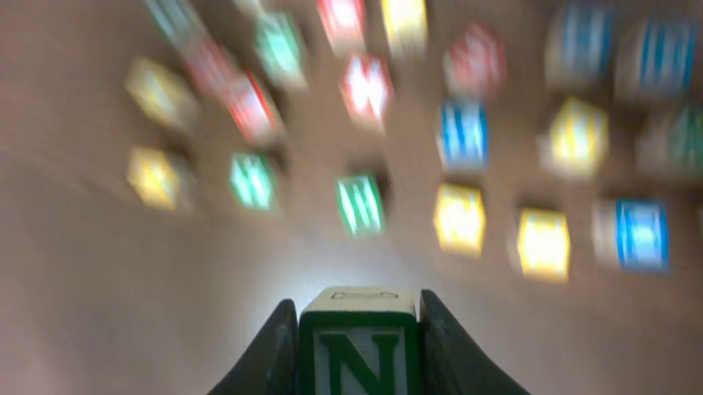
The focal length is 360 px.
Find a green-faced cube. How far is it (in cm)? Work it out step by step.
Pixel: (359, 202)
Endpoints: (340, 209), (381, 202)
Apparent size = √((381 − 340)² + (209 − 202)²) = 42 px
Real size ≈ 3.2 cm
Distance = focal length × real size / apparent size = 360 × 3.2 / 42 = 27.4 cm
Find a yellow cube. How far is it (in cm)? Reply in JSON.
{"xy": [543, 235], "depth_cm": 25.4}
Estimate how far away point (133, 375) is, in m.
0.331
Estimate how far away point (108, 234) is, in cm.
34.0
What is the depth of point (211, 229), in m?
0.323
